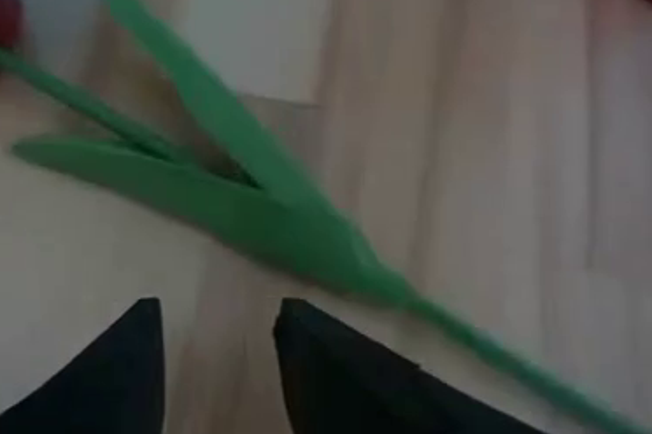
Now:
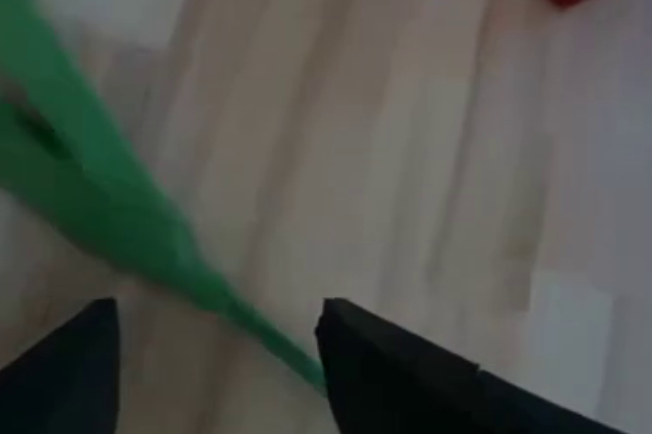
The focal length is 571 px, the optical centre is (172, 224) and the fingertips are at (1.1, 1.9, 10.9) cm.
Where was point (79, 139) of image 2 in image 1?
[259, 169]
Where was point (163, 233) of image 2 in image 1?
[341, 241]
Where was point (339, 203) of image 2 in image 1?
[486, 205]
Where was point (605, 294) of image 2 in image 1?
out of view
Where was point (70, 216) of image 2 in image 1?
[260, 240]
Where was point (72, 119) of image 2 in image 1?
[251, 161]
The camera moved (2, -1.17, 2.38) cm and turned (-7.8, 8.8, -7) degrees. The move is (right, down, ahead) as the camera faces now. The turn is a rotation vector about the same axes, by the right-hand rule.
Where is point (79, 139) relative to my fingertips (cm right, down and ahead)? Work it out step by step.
Same point in image 1: (259, 169)
Lens distortion: small
Without the rotation = (259, 169) rotated by (7.8, -8.8, 7) degrees = (183, 96)
Disparity in x = 183 − 79 = 104 px
Pixels from centre = 183 − 172 = 11 px
Depth = (focal length × move right − pixels from centre × move ahead) / disparity = (571 × 2 − 11 × 2.38) / 104 = (1142 − 26.18) / 104 = 1115.82 / 104 = 10.7 cm
Right of the camera = (x − centre x) × depth / focal length = (79 − 172) × 10.7 / 571 = -1.7 cm
Down from the camera = (y − centre y) × depth / focal length = (139 − 224) × 10.7 / 571 = -1.6 cm
Offset = (right, down, depth) − fingertips = (-1.7, -1.6, 10.7) − (1.1, 1.9, 10.9) = (-2.8, -3.5, -0.2) cm
Would closing now pinch that exact spot? no
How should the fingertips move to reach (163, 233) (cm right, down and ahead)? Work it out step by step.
Same point in image 1: (341, 241)
Lens distortion: small
Without the rotation = (341, 241) rotated by (7.8, -8.8, 7) degrees = (251, 178)
Disparity in x = 251 − 163 = 88 px
Pixels from centre = 251 − 172 = 79 px
Depth = (focal length × move right − pixels from centre × move ahead) / disparity = (571 × 2 − 79 × 2.38) / 88 = (1142 − 188.02) / 88 = 953.98 / 88 = 10.8 cm
Right of the camera = (x − centre x) × depth / focal length = (163 − 172) × 10.8 / 571 = -0.2 cm
Down from the camera = (y − centre y) × depth / focal length = (233 − 224) × 10.8 / 571 = 0.2 cm
Offset = (right, down, depth) − fingertips = (-0.2, 0.2, 10.8) − (1.1, 1.9, 10.9) = (-1.3, -1.7, -0.1) cm
Would closing now pinch that exact spot? maybe
